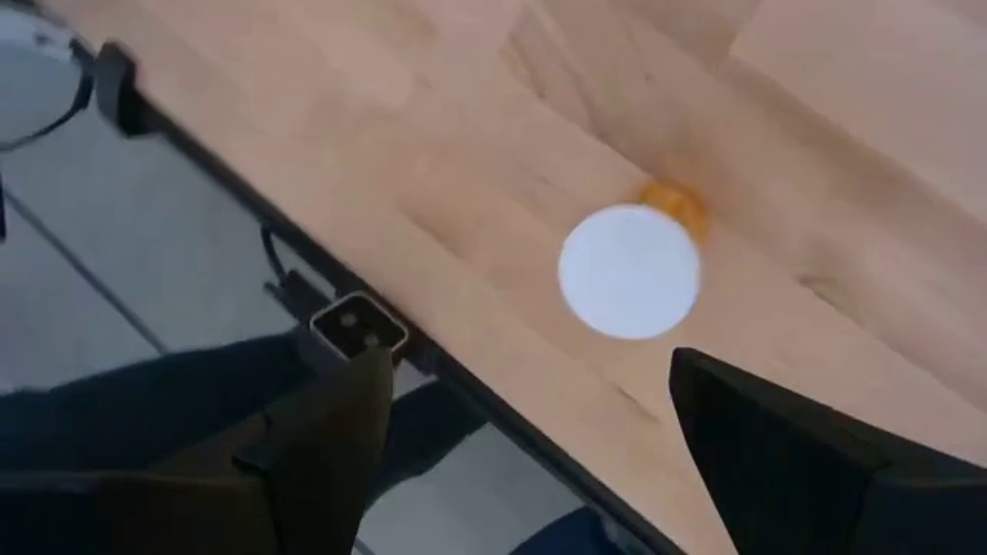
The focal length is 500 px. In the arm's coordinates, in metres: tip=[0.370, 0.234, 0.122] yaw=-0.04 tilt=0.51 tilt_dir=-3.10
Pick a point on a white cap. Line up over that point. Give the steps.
White cap: pixel (628, 261)
Spot straight below the gripper: (618, 272)
Gap right in the picture ≈ 0.003 m
Gap up in the picture ≈ 0.004 m
Picture right, in the arm's axes = (cos(yaw), sin(yaw)) = (cos(-0.04), sin(-0.04)) = (0.999, -0.040)
Picture up, in the arm's axes = (-sin(yaw), cos(yaw)) = (0.040, 0.999)
Move = gap right × picture right + gap up × picture up = 0.003 × (0.999, -0.040) + 0.004 × (0.040, 0.999) = (0.003, 0.004) m
New position = tip + move = (0.370, 0.234) + (0.003, 0.004) = (0.373, 0.238) m
Distance to move = √(0.003² + 0.004²) = 0.005 m
Lined up before moving (within 0.02 m)? 0.005 < 0.02, so yes
